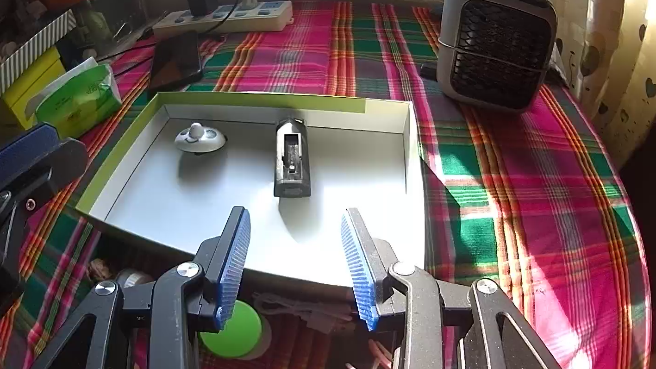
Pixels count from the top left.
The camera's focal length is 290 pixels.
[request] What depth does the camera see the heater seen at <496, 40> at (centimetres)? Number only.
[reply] 19.4
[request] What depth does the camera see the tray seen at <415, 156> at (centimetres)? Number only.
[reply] 18.2
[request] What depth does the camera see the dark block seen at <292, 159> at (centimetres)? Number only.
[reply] 20.6
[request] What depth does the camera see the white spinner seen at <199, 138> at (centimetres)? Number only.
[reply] 23.5
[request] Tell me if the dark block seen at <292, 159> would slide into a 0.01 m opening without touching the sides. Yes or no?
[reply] No.
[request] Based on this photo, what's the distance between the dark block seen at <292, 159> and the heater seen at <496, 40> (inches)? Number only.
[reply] 8.2
